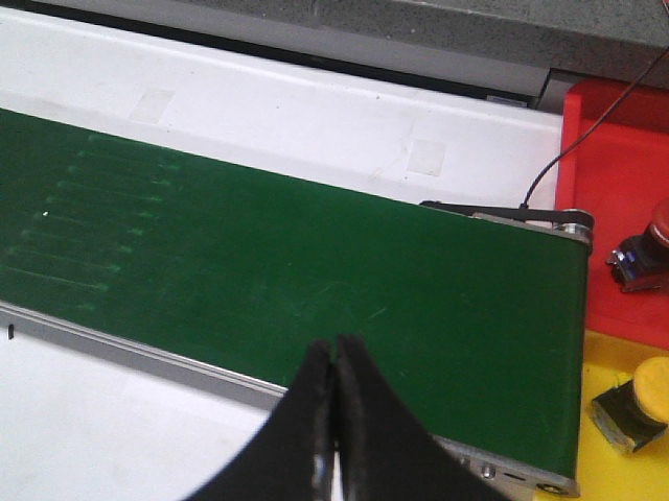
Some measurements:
### Give me the depth of the spot at pixel (369, 246). A rough figure will do.
Around 34cm.

### Give me the depth of the spot at pixel (531, 81). A rough figure will do.
Around 48cm.

### Give me the depth of the spot at pixel (76, 419). A rough figure will do.
Around 36cm.

### Give me the depth of the spot at pixel (440, 346). A rough figure will do.
Around 30cm.

### Give me the depth of the spot at pixel (486, 66). A rough figure will do.
Around 48cm.

